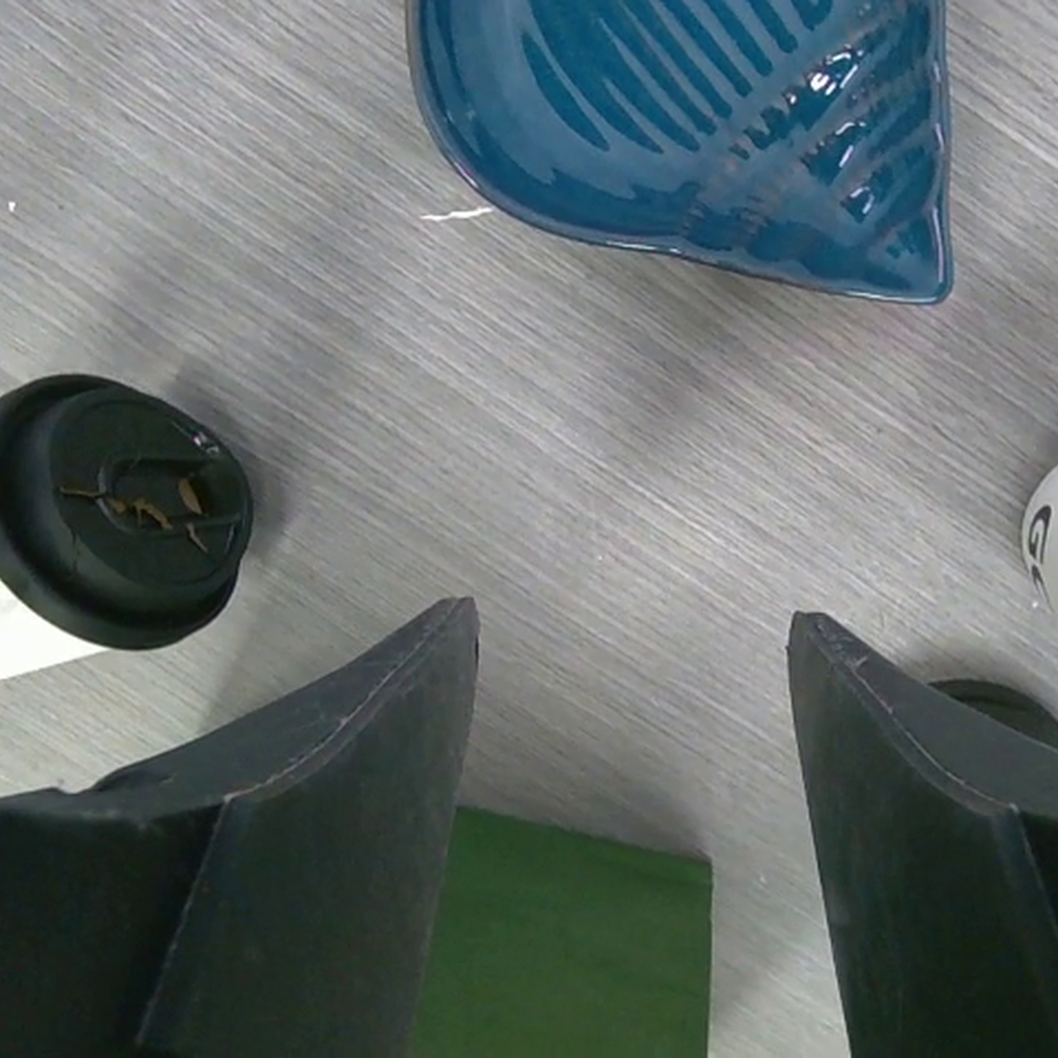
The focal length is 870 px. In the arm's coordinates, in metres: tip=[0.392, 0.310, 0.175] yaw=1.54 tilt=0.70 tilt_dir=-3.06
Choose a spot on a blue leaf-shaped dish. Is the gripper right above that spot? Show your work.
Blue leaf-shaped dish: pixel (757, 137)
Spot straight below the gripper: (675, 500)
Offset right in the image ≈ 0.024 m
Offset up in the image ≈ 0.113 m
Image right, in the arm's axes = (cos(yaw), sin(yaw)) = (cos(1.54), sin(1.54)) = (0.031, 1.000)
Image up, in the arm's axes = (-sin(yaw), cos(yaw)) = (-1.000, 0.031)
Move = offset right × image right + offset up × image up = 0.024 × (0.031, 1.000) + 0.113 × (-1.000, 0.031) = (-0.112, 0.028) m
Target = tip + move = (0.392, 0.310) + (-0.112, 0.028) = (0.280, 0.338) m
Distance to move = √((-0.112)² + 0.028²) = 0.115 m
Lined up (within 0.02 m)? 0.115 ≥ 0.02, so no
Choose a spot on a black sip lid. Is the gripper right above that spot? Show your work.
Black sip lid: pixel (109, 508)
Spot straight below the gripper: (675, 500)
Offset right in the image ≈ -0.161 m
Offset up in the image ≈ 0.003 m
Image right, in the arm's axes = (cos(yaw), sin(yaw)) = (cos(1.54), sin(1.54)) = (0.031, 1.000)
Image up, in the arm's axes = (-sin(yaw), cos(yaw)) = (-1.000, 0.031)
Move = offset right × image right + offset up × image up = -0.161 × (0.031, 1.000) + 0.003 × (-1.000, 0.031) = (-0.008, -0.161) m
Target = tip + move = (0.392, 0.310) + (-0.008, -0.161) = (0.384, 0.149) m
Distance to move = √((-0.008)² + (-0.161)²) = 0.161 m
Lined up (within 0.02 m)? 0.161 ≥ 0.02, so no
